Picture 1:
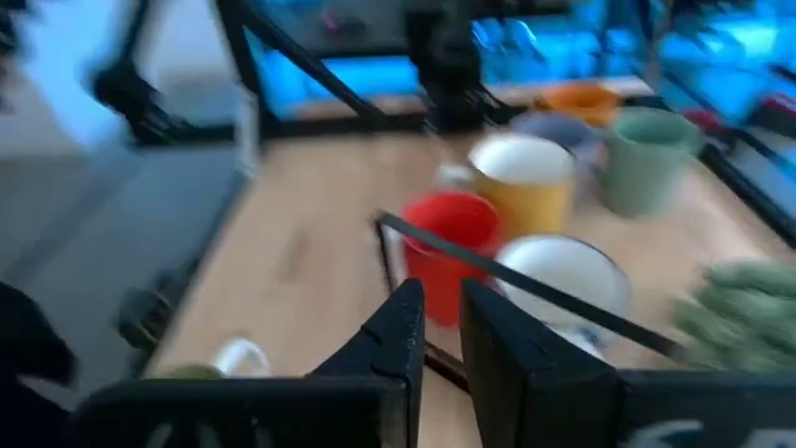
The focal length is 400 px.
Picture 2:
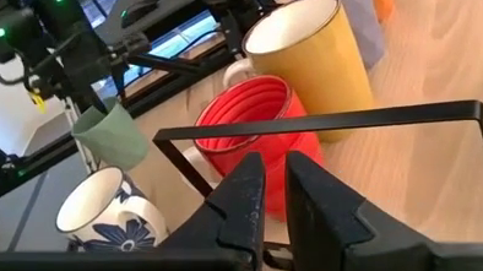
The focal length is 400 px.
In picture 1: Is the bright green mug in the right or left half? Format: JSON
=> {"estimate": "right"}
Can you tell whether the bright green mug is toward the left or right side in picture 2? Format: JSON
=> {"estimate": "left"}
